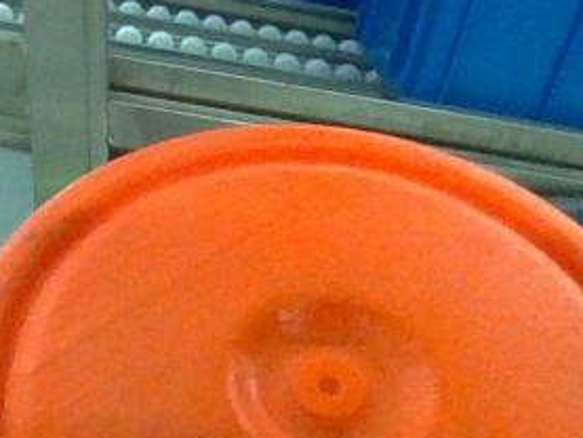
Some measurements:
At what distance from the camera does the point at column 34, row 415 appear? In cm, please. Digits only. 6.0
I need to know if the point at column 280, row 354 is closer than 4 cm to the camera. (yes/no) no
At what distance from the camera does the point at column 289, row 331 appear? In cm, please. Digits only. 6.5
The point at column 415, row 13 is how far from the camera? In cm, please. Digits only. 86.9
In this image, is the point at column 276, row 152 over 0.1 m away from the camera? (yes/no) no
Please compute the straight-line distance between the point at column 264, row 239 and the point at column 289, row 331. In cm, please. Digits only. 0.7
